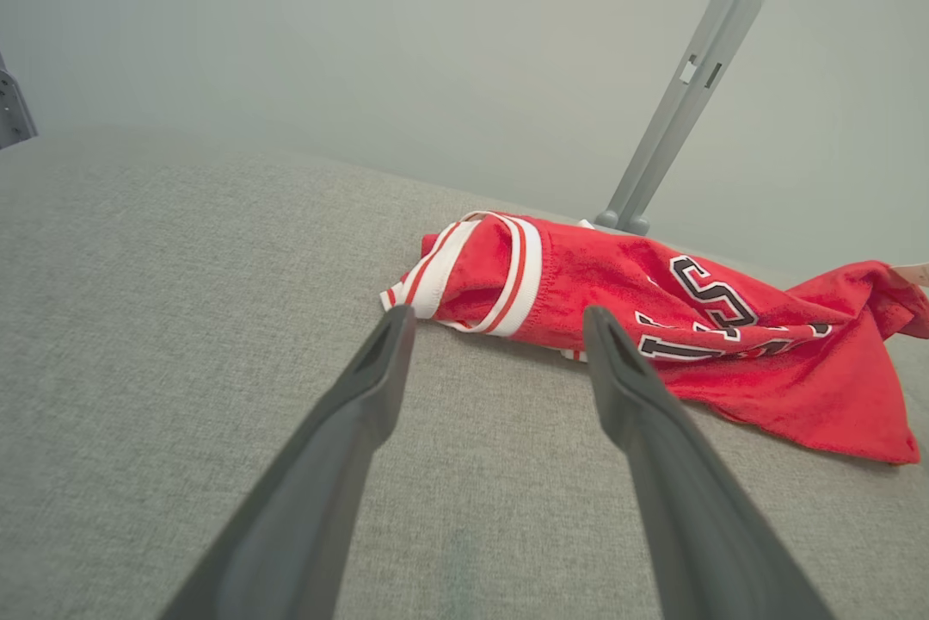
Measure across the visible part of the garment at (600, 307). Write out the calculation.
Actual size ≈ 28.9 cm
Opposite edges: (411, 270), (892, 364)
Size in the image = √((892 − 411)² + (364 − 270)²) = 490 px
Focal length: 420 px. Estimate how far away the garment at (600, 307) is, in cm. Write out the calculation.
Depth = focal length × actual size / size in the image = 420 × 28.9 / 490 = 24.8 cm
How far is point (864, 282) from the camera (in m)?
0.250
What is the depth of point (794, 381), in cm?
24.8
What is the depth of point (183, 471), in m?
0.157
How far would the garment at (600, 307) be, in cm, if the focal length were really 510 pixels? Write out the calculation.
Depth = focal length × actual size / size in the image = 510 × 28.9 / 490 = 30.1 cm
